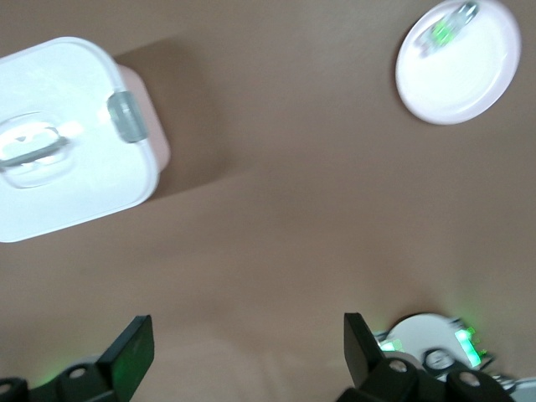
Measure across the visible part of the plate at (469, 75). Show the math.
Physical size ≈ 18.9 cm
Edges: (396, 62), (518, 62)
Size in the image = 518 - 396 = 122 px
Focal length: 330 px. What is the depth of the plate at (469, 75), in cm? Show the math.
Depth = focal length × physical size / size in the image = 330 × 18.9 / 122 = 51.1 cm
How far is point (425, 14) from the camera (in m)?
0.494
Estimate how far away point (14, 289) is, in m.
0.727
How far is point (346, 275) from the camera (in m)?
0.669
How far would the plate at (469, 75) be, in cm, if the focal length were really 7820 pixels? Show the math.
Depth = focal length × physical size / size in the image = 7820 × 18.9 / 122 = 1211.5 cm
